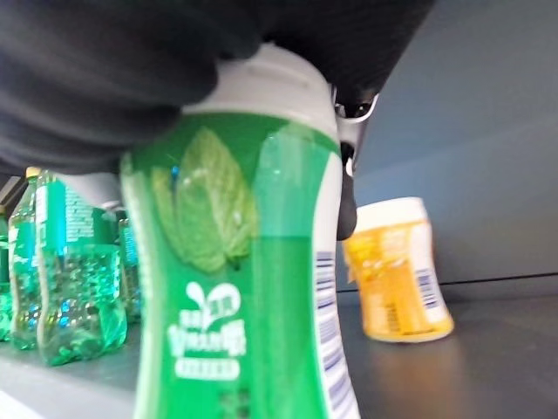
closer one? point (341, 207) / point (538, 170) point (341, 207)
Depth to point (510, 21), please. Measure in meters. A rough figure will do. 0.26
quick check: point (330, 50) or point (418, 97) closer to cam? point (330, 50)
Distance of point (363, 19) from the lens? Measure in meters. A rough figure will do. 0.06
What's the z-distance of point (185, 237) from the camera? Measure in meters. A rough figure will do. 0.05
